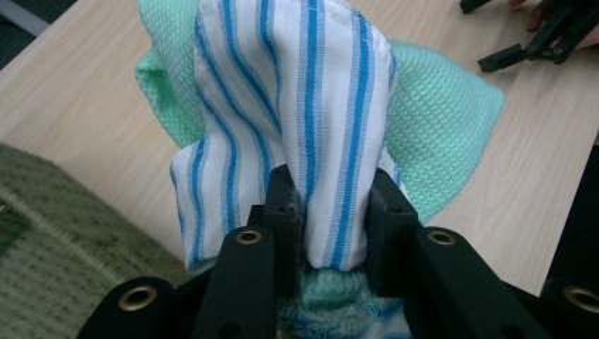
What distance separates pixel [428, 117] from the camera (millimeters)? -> Somewhere near 106 millimeters.
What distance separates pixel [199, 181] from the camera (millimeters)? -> Somewhere near 116 millimeters.
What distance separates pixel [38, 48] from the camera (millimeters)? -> Somewhere near 357 millimeters.
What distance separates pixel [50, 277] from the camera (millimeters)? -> Somewhere near 275 millimeters.
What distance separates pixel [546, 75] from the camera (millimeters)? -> Somewhere near 348 millimeters.
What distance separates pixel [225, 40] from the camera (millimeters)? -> Somewhere near 88 millimeters.
